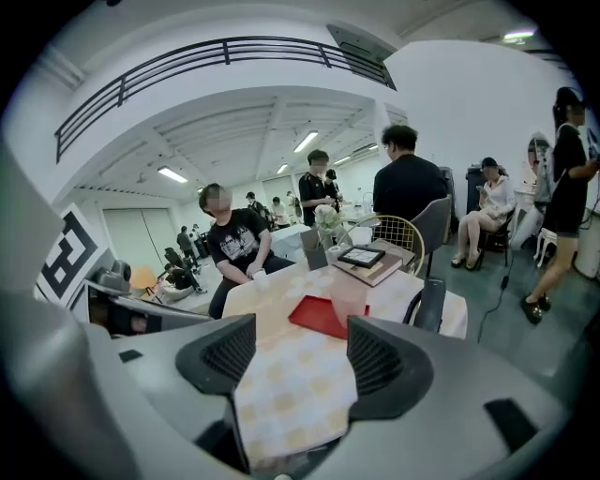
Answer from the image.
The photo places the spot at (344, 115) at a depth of two hundred fifty-six centimetres.
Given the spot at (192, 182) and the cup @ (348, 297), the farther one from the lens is the spot at (192, 182).
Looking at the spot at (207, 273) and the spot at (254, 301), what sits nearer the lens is the spot at (254, 301).
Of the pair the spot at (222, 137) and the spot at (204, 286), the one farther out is the spot at (204, 286).
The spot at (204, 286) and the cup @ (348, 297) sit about three hundred forty centimetres from each other.
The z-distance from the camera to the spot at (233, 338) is seven centimetres.
